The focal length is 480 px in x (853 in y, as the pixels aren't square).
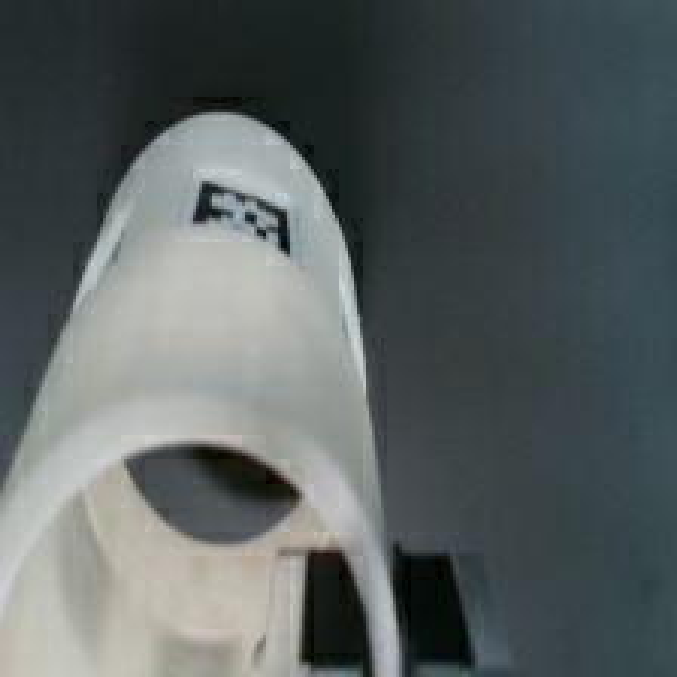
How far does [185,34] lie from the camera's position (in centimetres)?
15.3

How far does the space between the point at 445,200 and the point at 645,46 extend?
67mm

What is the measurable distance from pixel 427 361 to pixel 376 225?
1.30 inches

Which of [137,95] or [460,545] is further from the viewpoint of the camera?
[460,545]

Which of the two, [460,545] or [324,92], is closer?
[324,92]

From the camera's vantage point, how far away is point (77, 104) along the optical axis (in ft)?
0.515

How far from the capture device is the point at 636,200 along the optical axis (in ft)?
0.523

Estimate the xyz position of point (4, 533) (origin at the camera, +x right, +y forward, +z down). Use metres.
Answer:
(-0.053, 0.075, 0.018)

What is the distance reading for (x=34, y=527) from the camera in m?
0.076

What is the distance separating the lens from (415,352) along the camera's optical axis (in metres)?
0.168

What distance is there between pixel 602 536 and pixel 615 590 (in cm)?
1.5

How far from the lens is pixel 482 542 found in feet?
0.589

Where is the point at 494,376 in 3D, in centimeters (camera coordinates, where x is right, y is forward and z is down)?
(5.3, 16.9, 0.9)

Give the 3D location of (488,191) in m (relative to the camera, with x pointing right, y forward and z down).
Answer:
(0.048, 0.159, -0.027)

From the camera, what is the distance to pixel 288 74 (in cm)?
15.5

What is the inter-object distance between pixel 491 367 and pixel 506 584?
0.050 metres

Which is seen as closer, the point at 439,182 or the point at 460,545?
the point at 439,182

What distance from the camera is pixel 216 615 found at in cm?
14.1

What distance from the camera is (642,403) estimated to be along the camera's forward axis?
0.559ft

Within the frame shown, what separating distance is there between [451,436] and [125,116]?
5.02 inches

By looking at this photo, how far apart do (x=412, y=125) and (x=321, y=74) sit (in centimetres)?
3.1
